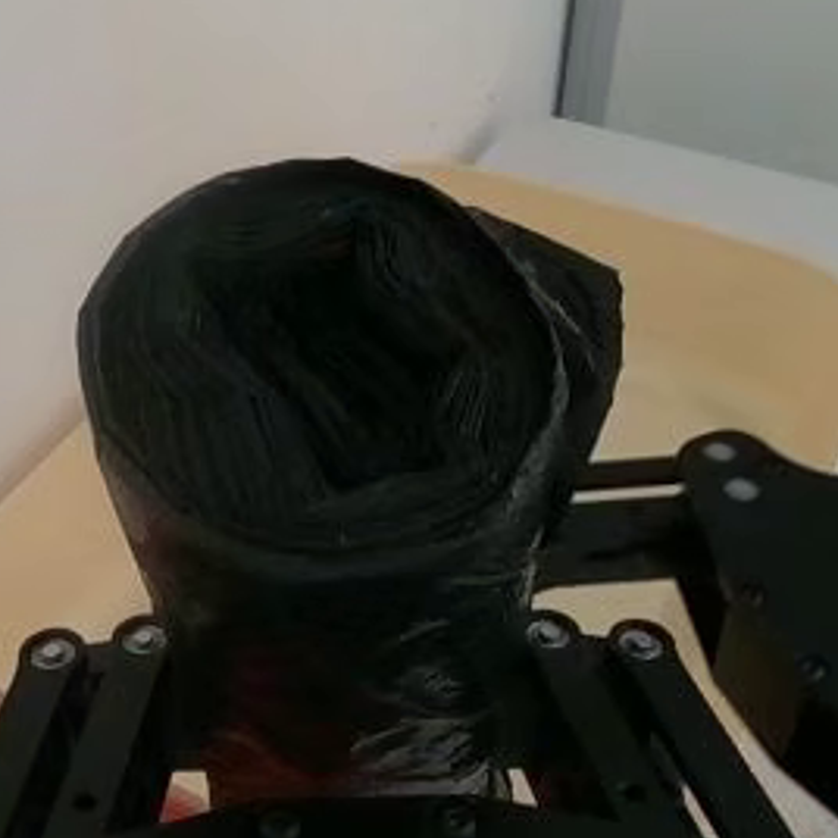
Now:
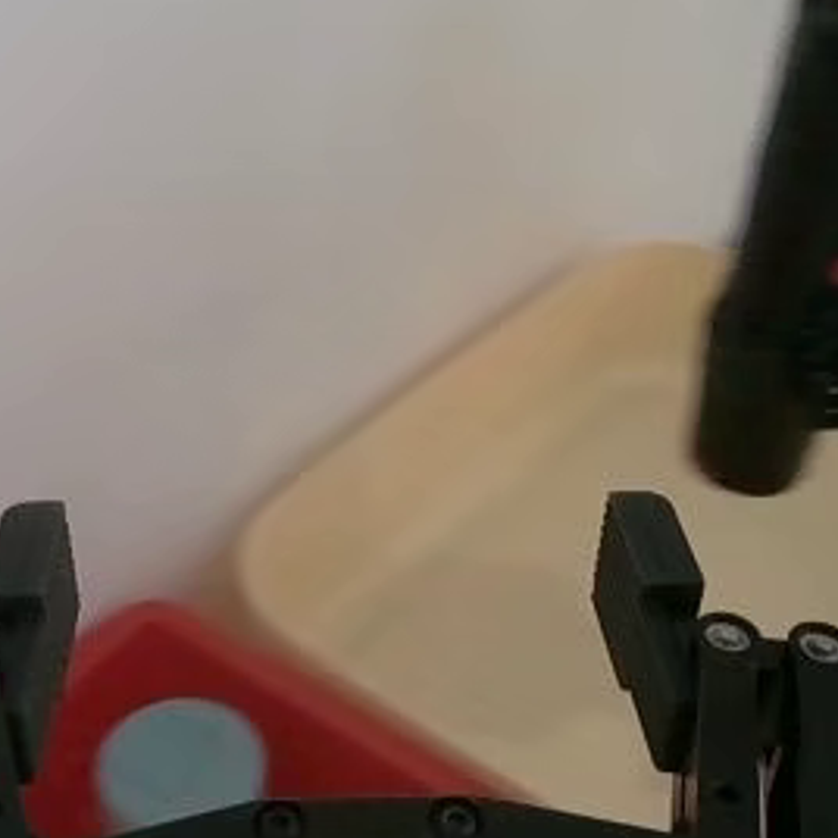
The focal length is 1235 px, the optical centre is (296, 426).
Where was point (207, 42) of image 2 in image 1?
out of view
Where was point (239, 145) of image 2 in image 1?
out of view
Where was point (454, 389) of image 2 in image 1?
hidden
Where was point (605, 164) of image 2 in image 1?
[324, 84]
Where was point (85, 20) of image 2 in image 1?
out of view
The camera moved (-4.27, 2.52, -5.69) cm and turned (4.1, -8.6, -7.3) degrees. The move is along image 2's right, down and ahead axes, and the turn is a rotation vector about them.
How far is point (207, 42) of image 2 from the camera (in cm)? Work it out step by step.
In image 1: out of view, so can't triangulate
Estimated depth ≈ 38.6 cm
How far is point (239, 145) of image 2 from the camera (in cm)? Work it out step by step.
In image 1: out of view, so can't triangulate
Estimated depth ≈ 41.9 cm
